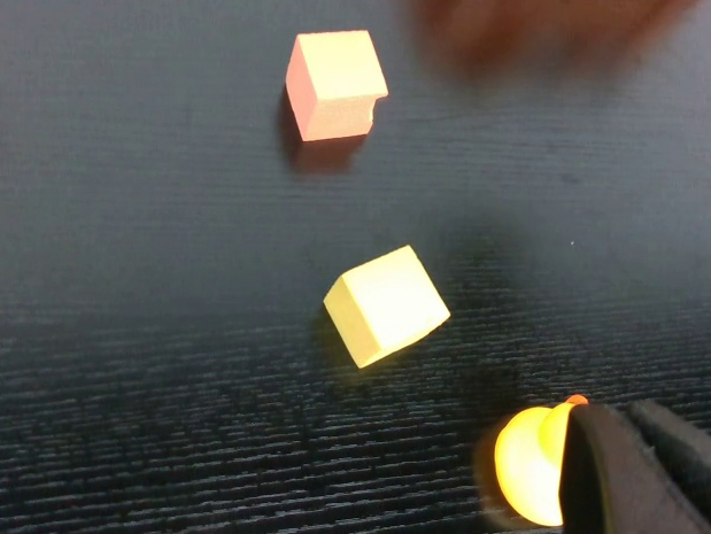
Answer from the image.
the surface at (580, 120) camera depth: 42 cm
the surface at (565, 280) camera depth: 37 cm
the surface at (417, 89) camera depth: 40 cm
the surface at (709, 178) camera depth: 43 cm
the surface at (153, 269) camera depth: 31 cm
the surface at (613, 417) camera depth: 10 cm
